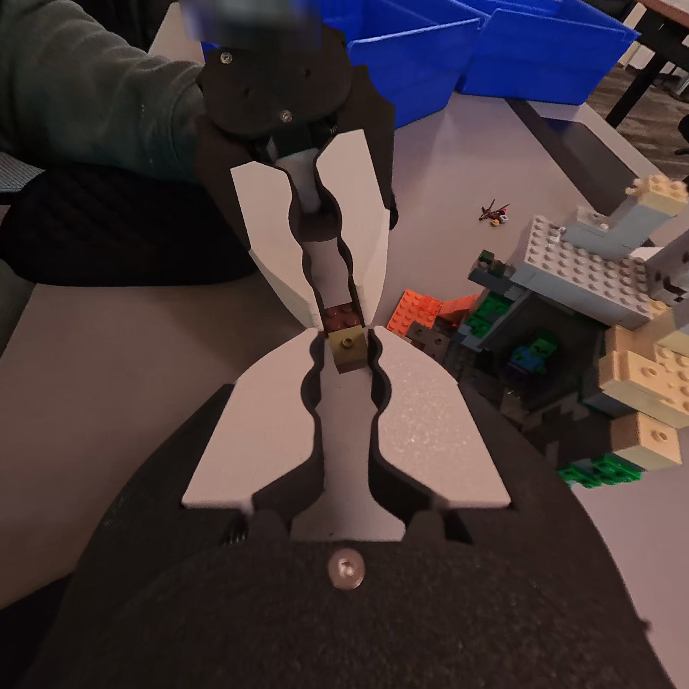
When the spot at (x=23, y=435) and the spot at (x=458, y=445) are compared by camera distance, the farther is the spot at (x=23, y=435).
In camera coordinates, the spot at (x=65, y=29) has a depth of 9.2 inches.
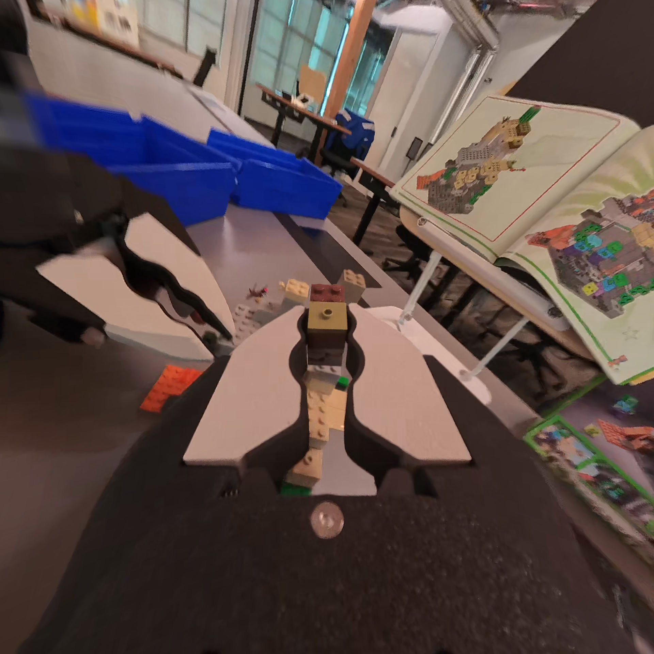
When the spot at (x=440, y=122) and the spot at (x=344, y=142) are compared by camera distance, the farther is the spot at (x=440, y=122).
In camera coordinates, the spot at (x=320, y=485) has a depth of 9.1 inches.
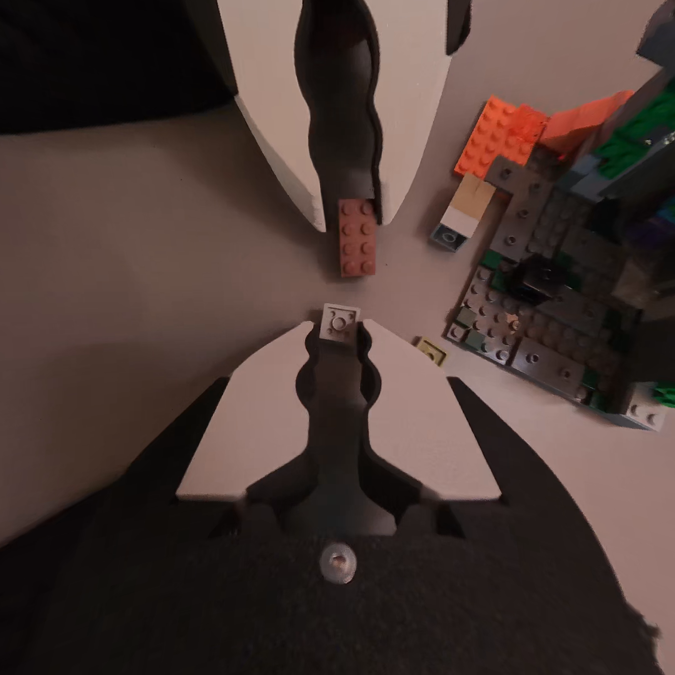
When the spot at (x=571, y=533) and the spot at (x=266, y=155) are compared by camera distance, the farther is the spot at (x=266, y=155).
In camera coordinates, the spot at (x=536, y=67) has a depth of 6.9 inches.
